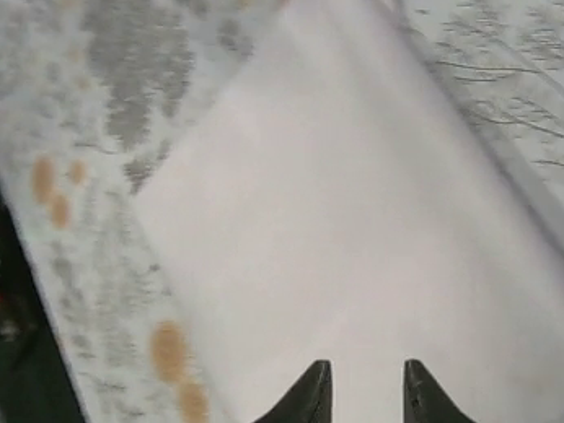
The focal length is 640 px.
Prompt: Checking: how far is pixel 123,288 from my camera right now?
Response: 47 cm

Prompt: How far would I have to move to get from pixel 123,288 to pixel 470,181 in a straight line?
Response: 28 cm

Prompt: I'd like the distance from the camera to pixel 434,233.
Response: 29 cm

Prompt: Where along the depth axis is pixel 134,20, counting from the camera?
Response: 48 cm

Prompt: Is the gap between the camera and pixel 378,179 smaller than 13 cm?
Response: no

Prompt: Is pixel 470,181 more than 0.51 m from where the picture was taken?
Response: no

